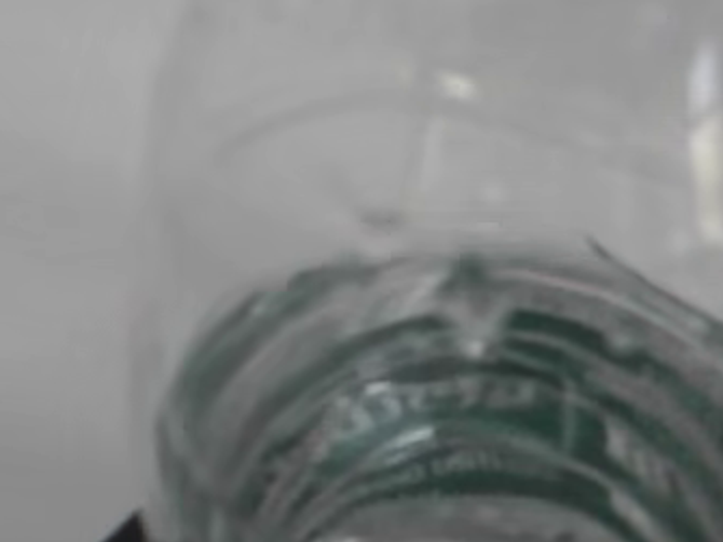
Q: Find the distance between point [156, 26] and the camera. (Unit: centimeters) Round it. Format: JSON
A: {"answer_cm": 39}
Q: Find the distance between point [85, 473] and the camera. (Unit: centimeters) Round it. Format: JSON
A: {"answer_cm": 22}
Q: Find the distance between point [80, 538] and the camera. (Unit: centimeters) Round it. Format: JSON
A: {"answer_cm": 20}
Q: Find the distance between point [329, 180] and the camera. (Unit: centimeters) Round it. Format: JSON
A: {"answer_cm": 30}
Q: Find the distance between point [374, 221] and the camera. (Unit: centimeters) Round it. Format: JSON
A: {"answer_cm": 29}
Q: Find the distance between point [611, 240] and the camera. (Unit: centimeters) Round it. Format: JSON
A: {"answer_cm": 28}
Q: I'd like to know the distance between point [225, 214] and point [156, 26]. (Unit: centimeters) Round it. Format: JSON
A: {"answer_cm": 13}
